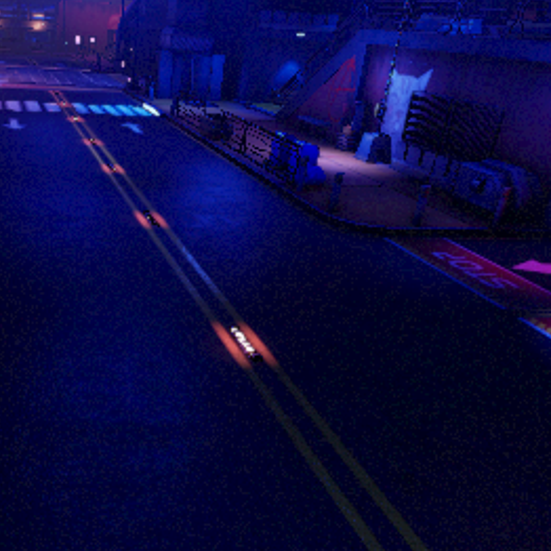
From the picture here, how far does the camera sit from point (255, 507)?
736 cm

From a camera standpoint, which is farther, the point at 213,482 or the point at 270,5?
the point at 270,5

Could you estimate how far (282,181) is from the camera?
23.3m

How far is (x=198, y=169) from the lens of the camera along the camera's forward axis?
81.2 ft

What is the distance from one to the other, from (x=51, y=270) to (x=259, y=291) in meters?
4.27

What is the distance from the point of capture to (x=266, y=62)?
44963 mm

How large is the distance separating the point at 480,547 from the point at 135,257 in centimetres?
959

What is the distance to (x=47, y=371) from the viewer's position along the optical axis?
30.9ft

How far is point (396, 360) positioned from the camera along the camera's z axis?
38.4ft

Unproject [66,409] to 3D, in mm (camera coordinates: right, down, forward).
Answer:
(-2803, 1791, 8554)

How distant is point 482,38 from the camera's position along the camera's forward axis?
24139mm

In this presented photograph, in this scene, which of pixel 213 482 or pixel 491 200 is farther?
pixel 491 200

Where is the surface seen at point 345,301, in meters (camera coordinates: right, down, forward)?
(1.29, 0.59, 14.00)

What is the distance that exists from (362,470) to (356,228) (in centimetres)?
1135

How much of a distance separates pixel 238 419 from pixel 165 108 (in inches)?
1271

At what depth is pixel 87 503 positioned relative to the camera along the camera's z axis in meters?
6.86

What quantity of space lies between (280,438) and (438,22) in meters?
23.3

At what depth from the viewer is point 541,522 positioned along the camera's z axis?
8123 millimetres

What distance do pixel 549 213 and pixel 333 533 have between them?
52.9 feet

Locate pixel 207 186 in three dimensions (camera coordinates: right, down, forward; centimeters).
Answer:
(-235, -282, 2234)

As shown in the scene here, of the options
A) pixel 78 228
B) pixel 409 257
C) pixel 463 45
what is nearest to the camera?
pixel 78 228

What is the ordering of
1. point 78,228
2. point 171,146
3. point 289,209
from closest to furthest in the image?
point 78,228
point 289,209
point 171,146
